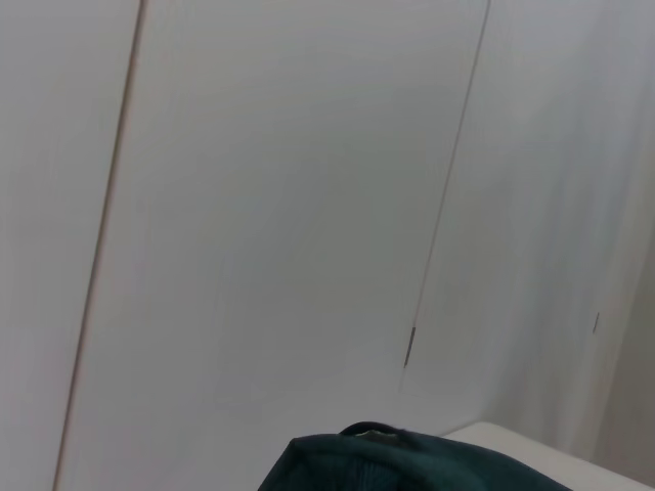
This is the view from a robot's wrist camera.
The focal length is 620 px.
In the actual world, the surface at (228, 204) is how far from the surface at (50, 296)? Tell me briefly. approx 12.4 cm
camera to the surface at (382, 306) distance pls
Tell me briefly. 58.1 cm, roughly.
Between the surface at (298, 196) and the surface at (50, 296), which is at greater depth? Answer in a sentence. The surface at (298, 196) is the more distant one.
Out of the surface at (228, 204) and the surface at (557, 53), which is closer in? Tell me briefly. Closer: the surface at (228, 204)
